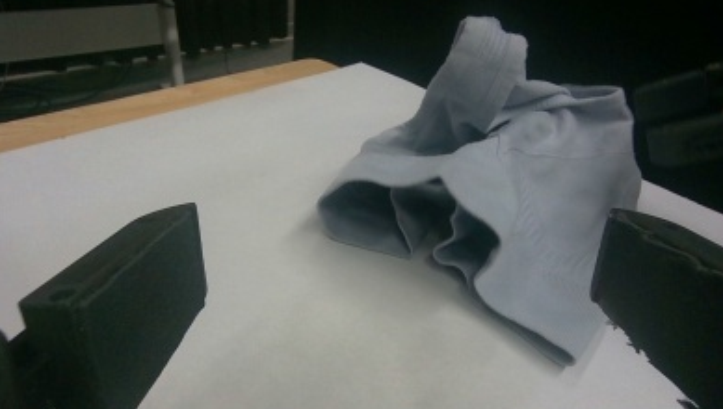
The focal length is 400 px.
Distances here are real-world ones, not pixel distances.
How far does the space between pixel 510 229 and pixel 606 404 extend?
0.361ft

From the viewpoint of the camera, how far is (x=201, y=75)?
201.8 cm

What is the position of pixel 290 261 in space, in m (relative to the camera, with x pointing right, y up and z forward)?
(-0.047, -0.038, 0.270)

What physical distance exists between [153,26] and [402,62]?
3.472 ft

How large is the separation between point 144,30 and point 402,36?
1069mm

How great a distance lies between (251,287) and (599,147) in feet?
0.91

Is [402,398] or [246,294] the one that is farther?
[246,294]

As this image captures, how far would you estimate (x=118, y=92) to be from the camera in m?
1.73

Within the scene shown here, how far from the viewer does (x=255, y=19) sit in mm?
2340

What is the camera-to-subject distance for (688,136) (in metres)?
0.23

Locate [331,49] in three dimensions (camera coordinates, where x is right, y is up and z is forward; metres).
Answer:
(-0.099, 0.517, 1.342)

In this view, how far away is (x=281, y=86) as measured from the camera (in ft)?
1.64

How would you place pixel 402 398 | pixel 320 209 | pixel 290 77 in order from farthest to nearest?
pixel 290 77
pixel 320 209
pixel 402 398

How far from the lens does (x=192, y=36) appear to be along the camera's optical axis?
83.38 inches

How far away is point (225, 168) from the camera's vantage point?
0.35m

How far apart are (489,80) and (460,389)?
0.610 feet

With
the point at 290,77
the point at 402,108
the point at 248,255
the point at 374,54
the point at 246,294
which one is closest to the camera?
the point at 246,294

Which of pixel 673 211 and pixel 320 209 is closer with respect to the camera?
pixel 320 209

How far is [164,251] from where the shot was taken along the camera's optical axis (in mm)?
76

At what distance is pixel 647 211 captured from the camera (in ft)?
1.25

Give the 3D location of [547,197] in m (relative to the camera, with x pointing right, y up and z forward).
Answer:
(0.136, 0.005, 0.295)

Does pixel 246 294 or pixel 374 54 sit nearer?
pixel 246 294

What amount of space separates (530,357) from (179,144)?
12.97 inches
